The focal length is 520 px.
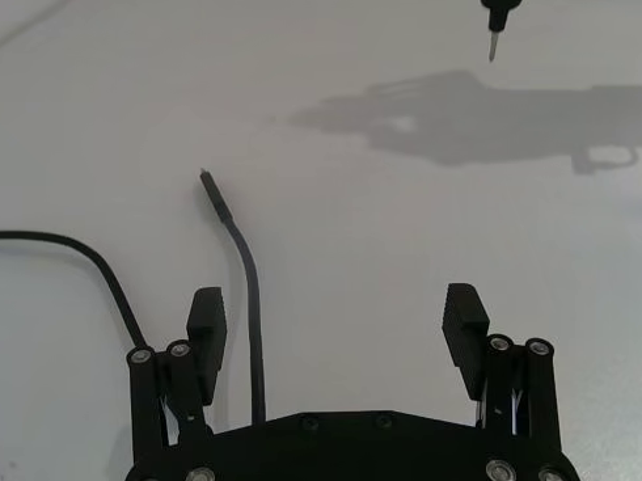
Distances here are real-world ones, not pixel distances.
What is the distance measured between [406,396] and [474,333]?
0.066 meters

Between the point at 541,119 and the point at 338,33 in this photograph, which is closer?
the point at 541,119

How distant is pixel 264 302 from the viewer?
24.6 centimetres

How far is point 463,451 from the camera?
106 mm

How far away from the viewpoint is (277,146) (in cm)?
32.3

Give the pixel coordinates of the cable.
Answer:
[254, 330]

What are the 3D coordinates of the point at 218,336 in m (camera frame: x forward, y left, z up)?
(0.161, 0.032, -0.030)

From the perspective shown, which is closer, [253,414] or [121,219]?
[253,414]

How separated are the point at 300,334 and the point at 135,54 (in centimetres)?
30.0

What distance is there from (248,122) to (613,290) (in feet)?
0.765

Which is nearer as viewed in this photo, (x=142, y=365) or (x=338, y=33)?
(x=142, y=365)

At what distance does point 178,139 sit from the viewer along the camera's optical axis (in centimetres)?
33.3

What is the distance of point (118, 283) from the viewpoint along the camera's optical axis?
25.6cm

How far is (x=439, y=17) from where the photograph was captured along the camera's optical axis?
0.416 meters

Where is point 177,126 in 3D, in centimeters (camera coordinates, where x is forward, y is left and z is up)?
(34.4, 9.5, 7.6)

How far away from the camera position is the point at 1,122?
1.177 ft

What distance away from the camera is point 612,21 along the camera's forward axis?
1.278ft

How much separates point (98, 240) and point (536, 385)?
0.230m
